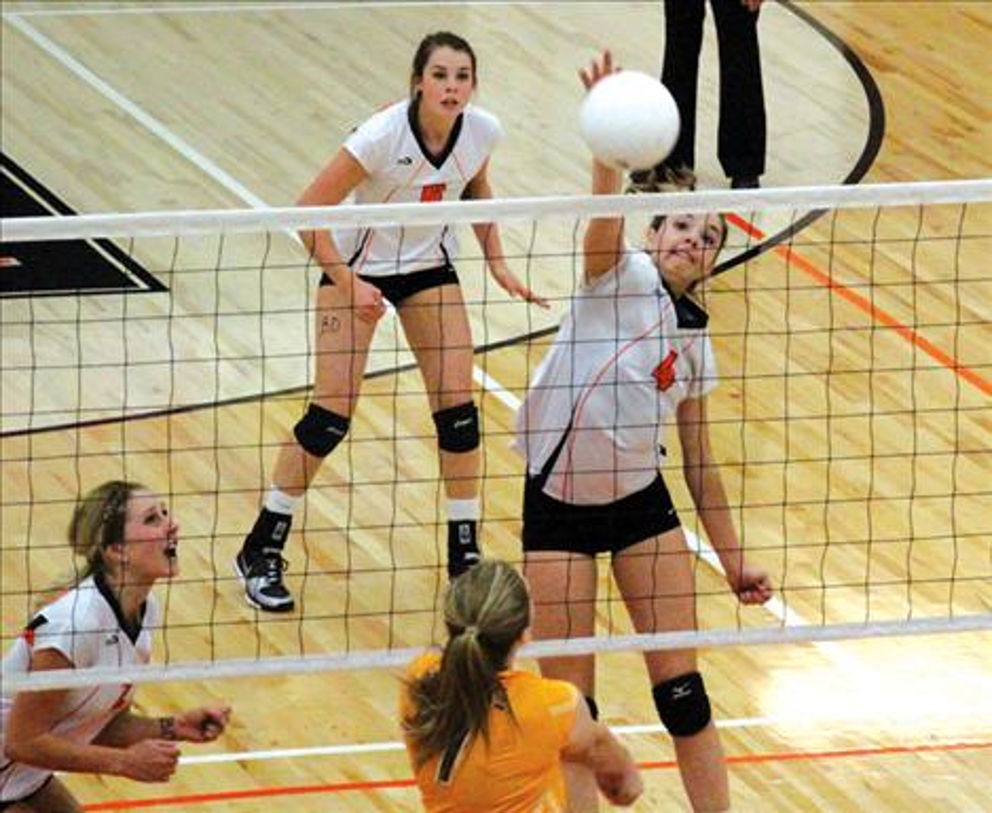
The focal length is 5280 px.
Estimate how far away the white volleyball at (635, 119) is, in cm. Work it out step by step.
Opposite edges: (579, 119), (680, 119)
Real span ≈ 26.5 cm
Span in pixels = 680 - 579 = 101 px
Distance = focal length · real span / span in pixels = 5280 · 26.5 / 101 = 1385.3 cm
